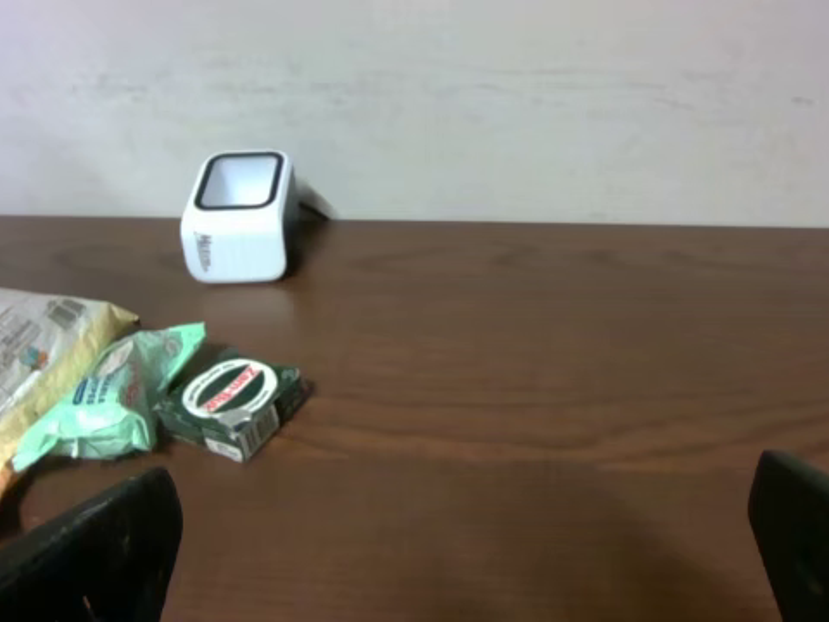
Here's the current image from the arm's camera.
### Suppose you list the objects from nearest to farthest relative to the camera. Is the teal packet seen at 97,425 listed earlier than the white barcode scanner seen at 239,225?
yes

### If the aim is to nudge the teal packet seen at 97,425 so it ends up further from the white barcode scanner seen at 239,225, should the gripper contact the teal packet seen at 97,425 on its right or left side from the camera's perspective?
right

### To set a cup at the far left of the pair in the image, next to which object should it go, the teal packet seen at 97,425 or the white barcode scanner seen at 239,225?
the teal packet

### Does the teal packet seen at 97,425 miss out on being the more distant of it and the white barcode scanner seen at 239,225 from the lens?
yes

